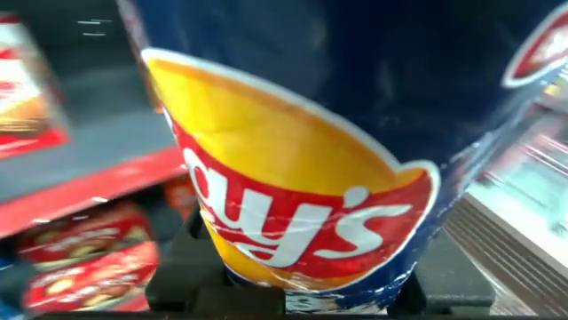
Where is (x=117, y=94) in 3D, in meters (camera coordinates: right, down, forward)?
(-0.280, -0.109, 0.487)

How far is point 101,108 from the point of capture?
467 millimetres

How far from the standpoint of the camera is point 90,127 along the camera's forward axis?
44.1 cm

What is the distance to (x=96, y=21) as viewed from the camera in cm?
50.8

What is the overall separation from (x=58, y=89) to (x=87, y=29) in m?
0.120

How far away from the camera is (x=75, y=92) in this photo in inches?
18.91

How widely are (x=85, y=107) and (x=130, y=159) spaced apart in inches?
5.53

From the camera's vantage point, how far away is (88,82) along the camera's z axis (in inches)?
19.58

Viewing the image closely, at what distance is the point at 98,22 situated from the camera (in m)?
0.510

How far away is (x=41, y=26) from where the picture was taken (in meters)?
0.472

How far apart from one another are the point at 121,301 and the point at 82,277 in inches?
4.53

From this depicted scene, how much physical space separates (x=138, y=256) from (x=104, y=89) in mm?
347

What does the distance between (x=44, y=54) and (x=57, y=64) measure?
2.5cm

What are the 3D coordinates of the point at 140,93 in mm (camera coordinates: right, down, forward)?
(-244, -112, 495)

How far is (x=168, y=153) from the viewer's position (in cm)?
44.5

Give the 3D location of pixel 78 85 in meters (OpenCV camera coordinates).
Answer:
(-0.348, -0.125, 0.489)

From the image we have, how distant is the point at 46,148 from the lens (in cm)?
41.8
